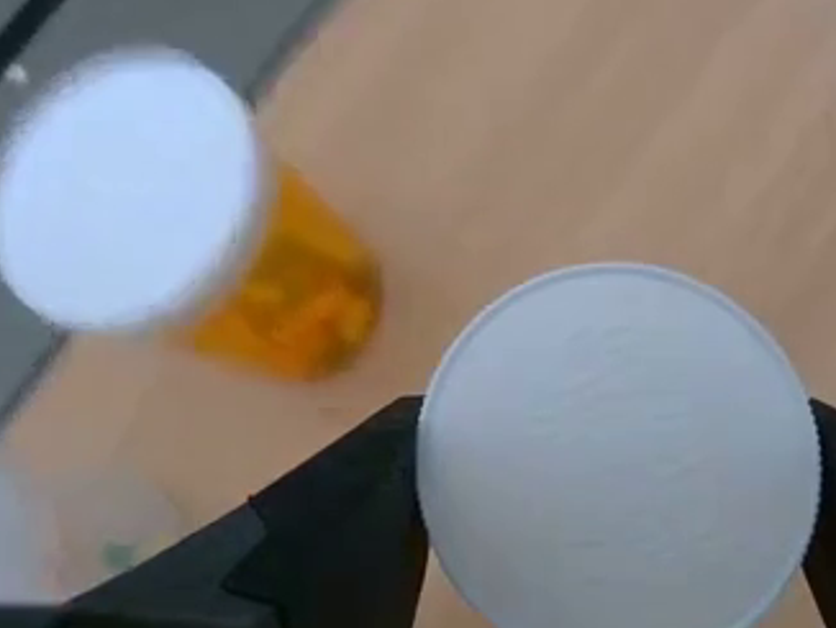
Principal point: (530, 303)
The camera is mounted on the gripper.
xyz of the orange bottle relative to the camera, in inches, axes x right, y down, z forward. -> (-1.7, 0.0, 5.6)
